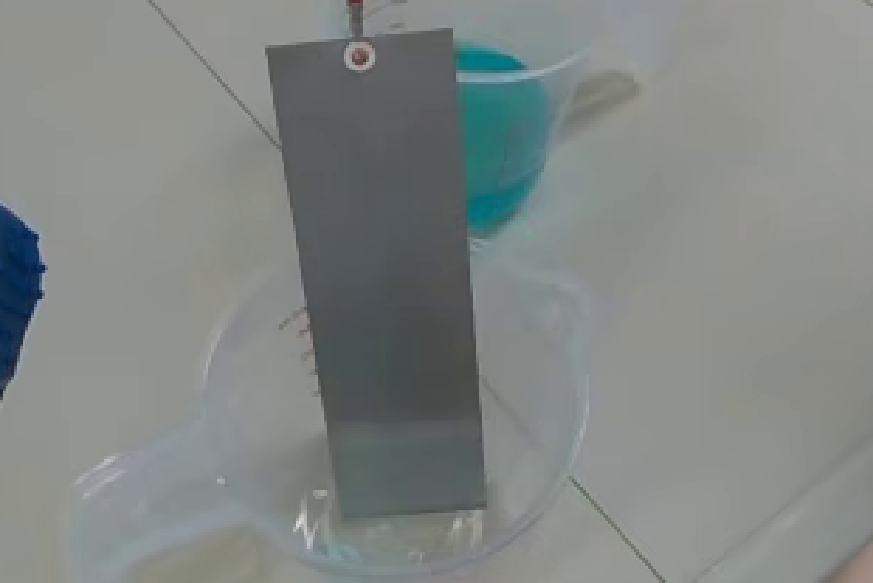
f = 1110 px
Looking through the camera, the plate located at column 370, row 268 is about 29 cm away.
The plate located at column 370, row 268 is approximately 4 cm in width.
